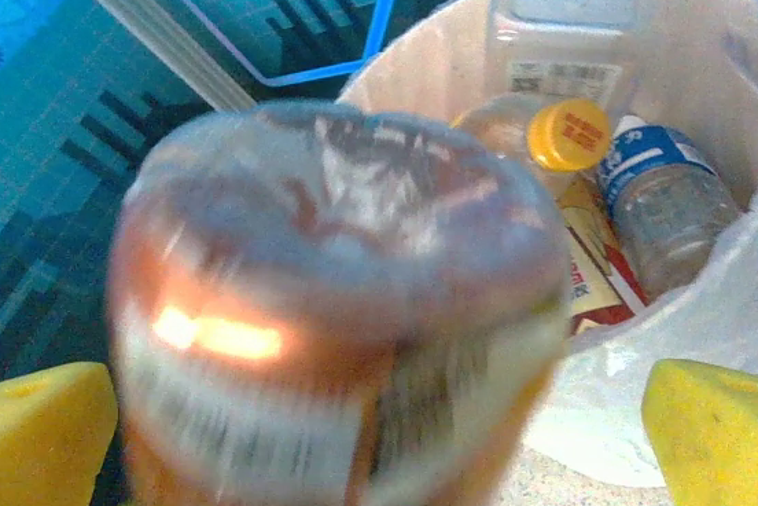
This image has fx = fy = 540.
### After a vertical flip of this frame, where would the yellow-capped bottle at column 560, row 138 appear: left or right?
right

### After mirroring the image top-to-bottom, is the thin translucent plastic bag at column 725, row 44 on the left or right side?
right

